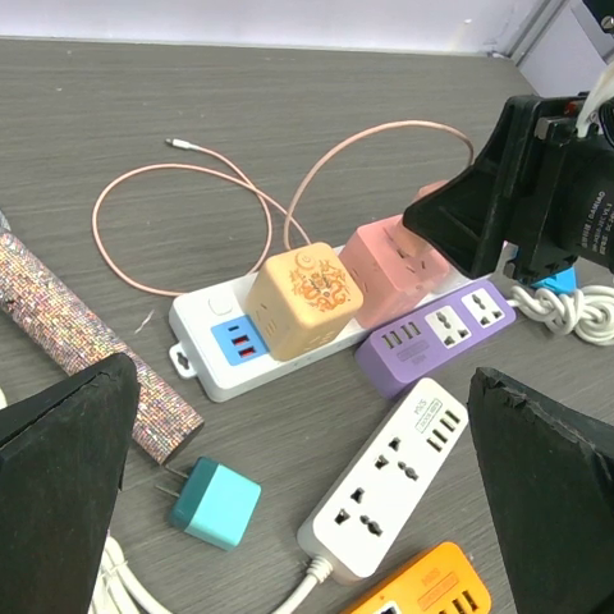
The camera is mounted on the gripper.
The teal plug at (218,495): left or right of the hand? left
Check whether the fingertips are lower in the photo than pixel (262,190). yes
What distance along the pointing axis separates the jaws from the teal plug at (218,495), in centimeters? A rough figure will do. roughly 5 centimeters
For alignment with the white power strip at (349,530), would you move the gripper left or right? right
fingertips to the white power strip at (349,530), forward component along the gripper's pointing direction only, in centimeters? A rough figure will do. roughly 3 centimeters
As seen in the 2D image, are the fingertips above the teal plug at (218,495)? yes
